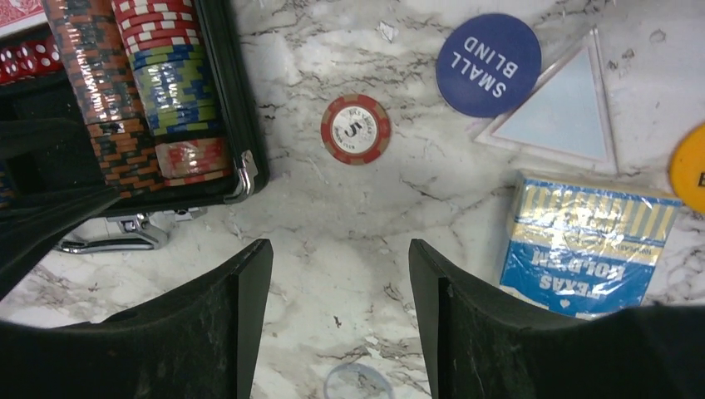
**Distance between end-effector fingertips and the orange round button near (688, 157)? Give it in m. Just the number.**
0.165

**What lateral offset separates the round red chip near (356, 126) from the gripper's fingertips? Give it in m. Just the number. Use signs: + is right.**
0.006

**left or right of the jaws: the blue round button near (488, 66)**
right

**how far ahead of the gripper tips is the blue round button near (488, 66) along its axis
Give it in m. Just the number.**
0.078

